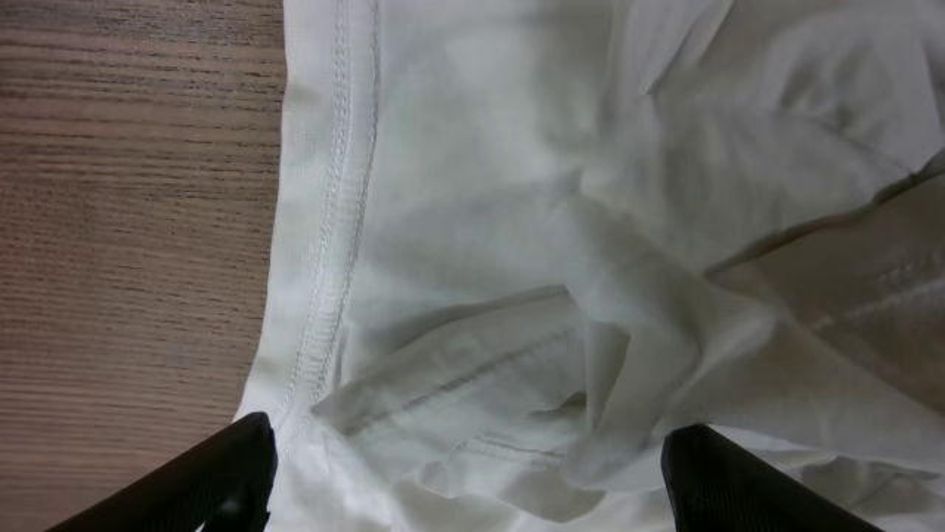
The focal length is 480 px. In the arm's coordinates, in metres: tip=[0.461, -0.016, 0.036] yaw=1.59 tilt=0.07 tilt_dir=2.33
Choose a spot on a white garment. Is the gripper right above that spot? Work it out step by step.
White garment: pixel (550, 152)
Where the gripper would land: (464, 366)
Gap right in the picture ≈ 0.019 m
Gap up in the picture ≈ 0.050 m
Picture right, in the arm's axes = (cos(yaw), sin(yaw)) = (cos(1.59), sin(1.59)) = (-0.019, 1.000)
Picture up, in the arm's axes = (-sin(yaw), cos(yaw)) = (-1.000, -0.019)
Move = gap right × picture right + gap up × picture up = 0.019 × (-0.019, 1.000) + 0.050 × (-1.000, -0.019) = (-0.050, 0.018) m
Goal = tip + move = (0.461, -0.016) + (-0.050, 0.018) = (0.411, 0.002) m
Length of the move = √((-0.050)² + 0.018²) = 0.053 m
Lined up (within 0.02 m)? 0.053 ≥ 0.02, so no
